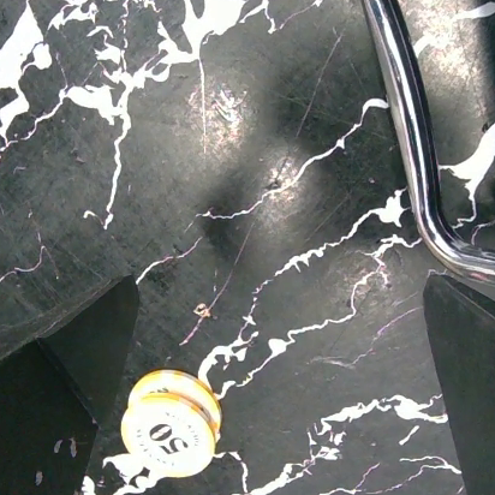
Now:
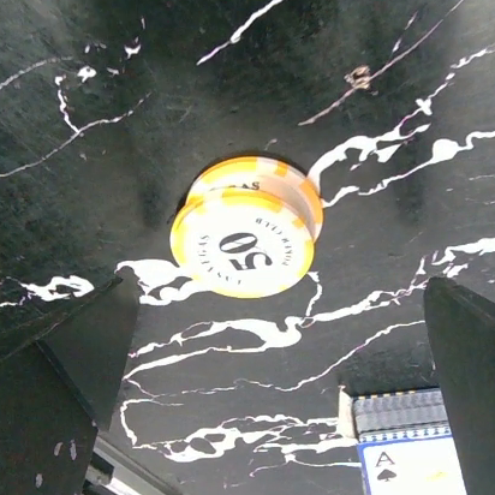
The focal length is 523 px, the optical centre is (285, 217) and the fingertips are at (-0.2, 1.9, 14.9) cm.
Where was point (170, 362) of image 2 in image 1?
out of view
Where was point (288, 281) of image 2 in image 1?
[205, 459]
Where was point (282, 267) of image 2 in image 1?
[196, 447]
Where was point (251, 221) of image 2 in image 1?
[163, 415]
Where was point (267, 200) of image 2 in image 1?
[169, 398]
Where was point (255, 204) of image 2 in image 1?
[162, 402]
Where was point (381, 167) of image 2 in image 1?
[242, 364]
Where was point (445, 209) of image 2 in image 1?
[302, 388]
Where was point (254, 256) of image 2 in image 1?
[174, 441]
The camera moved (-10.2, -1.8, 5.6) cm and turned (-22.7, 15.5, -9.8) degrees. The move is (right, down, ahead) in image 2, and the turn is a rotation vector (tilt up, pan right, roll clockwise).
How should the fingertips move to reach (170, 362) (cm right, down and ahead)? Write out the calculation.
Same point in image 1: out of view, so can't triangulate
Estimated depth ≈ 20.3 cm
Right of the camera = (x - centre x) · depth / focal length = (170 - 285) · 20.3 / 523 = -4.5 cm
Down from the camera = (y - centre y) · depth / focal length = (362 - 217) · 20.3 / 523 = 5.6 cm
From the fingertips = (right, down, depth) - fingertips = (-4.5, 5.6, 20.3) - (-0.2, 1.9, 14.9) = (-4.3, 3.7, 5.4) cm
Would the fingertips close on that exact spot? no
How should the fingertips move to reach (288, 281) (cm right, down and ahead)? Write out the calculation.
Same point in image 1: (205, 459)
Lens distortion: small
With the camera's turn undone = (205, 459) rotated by (22.7, -15.5, 9.8) degrees = (40, 218)
Disparity in x = 40 - 288 = -248 px
Pixels from centre = 40 - 285 = -245 px
Depth = (focal length · move right - pixels from centre · move ahead) / disparity = (523 · (-10.2) - (-245) · 5.6) / (-248) = (-5334.6 - (-1372)) / (-248) = -3962.6 / (-248) = 16.0 cm
Right of the camera = (x - centre x) · depth / focal length = (288 - 285) · 16.0 / 523 = 0.1 cm
Down from the camera = (y - centre y) · depth / focal length = (281 - 217) · 16.0 / 523 = 2.0 cm
From the fingertips = (right, down, depth) - fingertips = (0.1, 2.0, 16.0) - (-0.2, 1.9, 14.9) = (0.3, 0.1, 1.1) cm
Would the fingertips close on that exact spot? maybe
